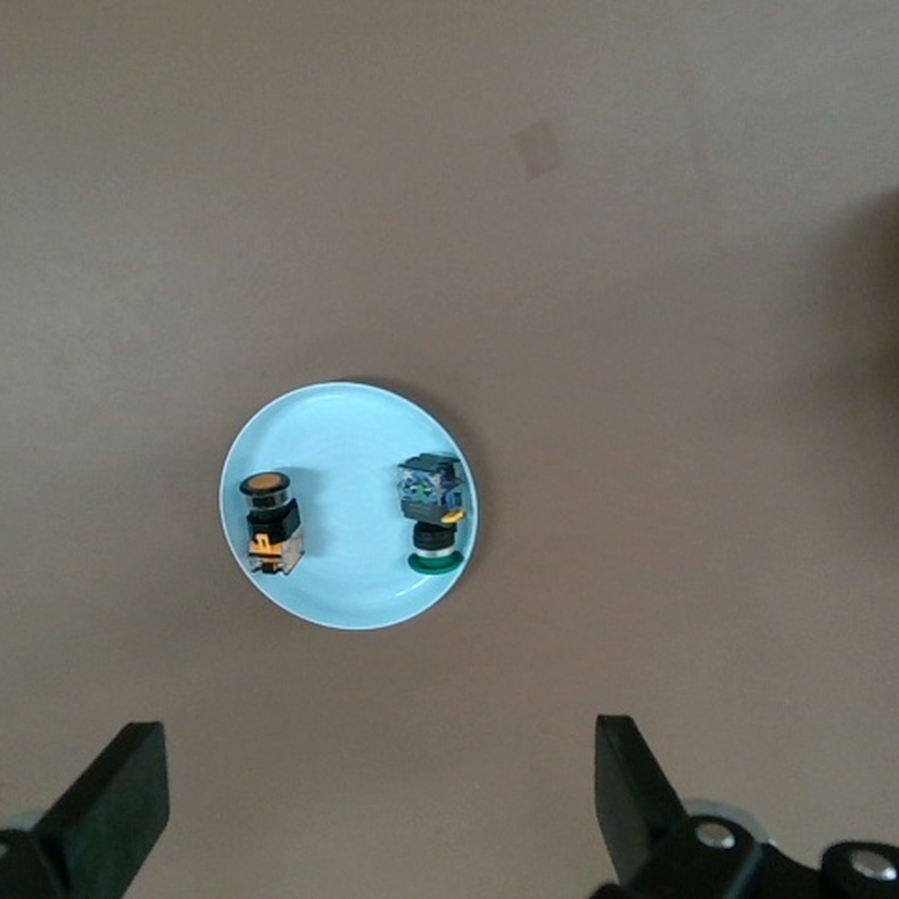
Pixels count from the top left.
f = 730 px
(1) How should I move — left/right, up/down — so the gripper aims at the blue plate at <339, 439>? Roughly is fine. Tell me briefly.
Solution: Roughly 2 inches to the left and 2 inches up.
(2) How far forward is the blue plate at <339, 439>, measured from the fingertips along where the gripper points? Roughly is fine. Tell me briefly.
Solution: 14 inches in the pointing direction.
